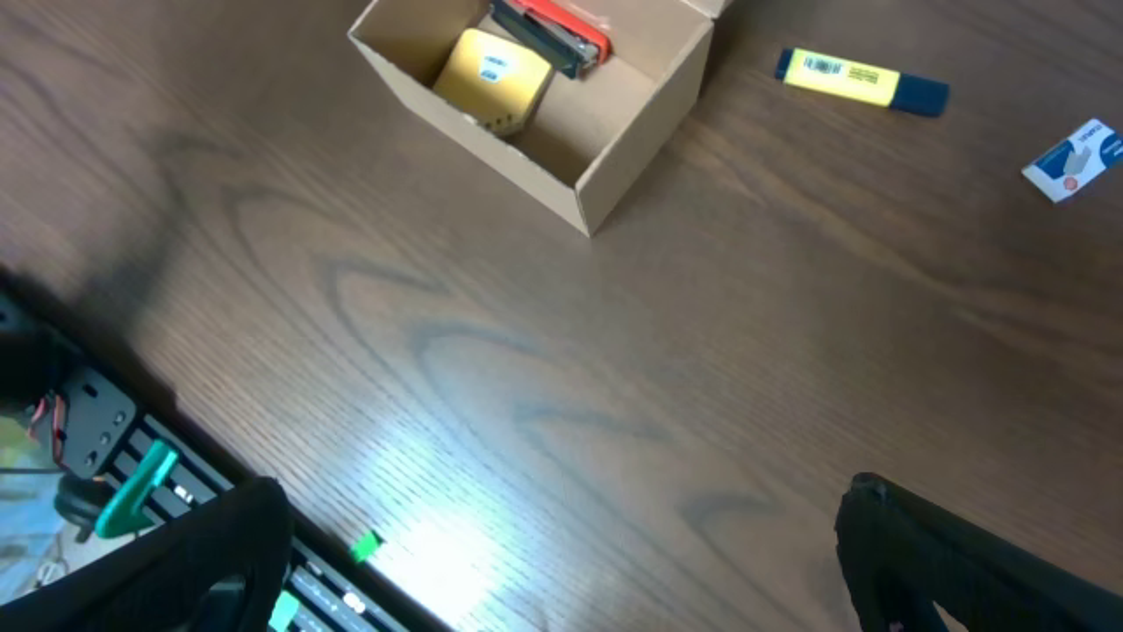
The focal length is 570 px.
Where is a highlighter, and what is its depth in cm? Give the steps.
Position in the image: (825, 72)
Opposite edges: (779, 62), (947, 102)
Apparent span = sqrt((947 - 779)**2 + (102 - 62)**2) = 173 px
Real span ~ 11.6 cm
Depth = focal length * real span / apparent span = 570 * 11.6 / 173 = 38.2 cm
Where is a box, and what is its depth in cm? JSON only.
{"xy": [653, 34], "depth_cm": 38.4}
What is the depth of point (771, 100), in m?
0.425
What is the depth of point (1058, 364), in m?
0.373
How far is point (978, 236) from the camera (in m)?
0.391
